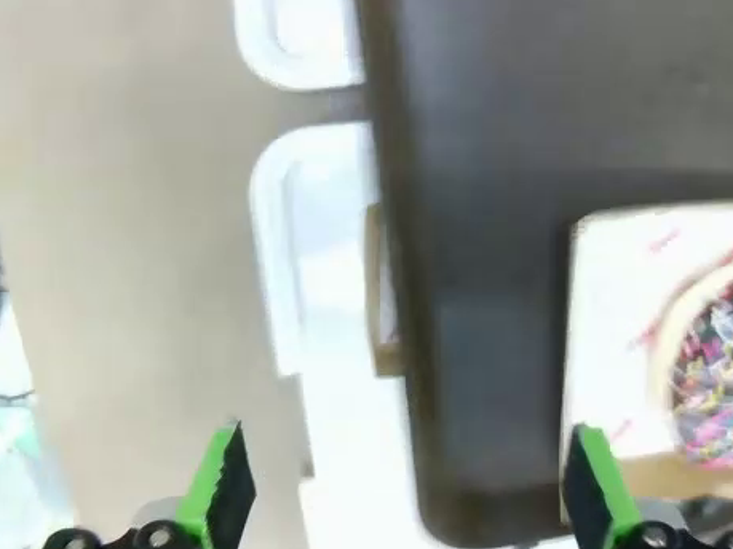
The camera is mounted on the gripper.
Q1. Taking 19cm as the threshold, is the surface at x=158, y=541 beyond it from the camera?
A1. nope

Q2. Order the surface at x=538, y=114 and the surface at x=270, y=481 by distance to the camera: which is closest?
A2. the surface at x=538, y=114

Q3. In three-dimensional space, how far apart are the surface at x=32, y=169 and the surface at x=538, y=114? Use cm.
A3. 38.8cm

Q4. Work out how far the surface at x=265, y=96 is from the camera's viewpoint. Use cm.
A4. 40.1cm

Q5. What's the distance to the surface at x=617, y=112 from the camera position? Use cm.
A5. 22.2cm

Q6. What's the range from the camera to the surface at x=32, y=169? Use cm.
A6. 41.0cm

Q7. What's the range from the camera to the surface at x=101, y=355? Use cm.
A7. 45.2cm

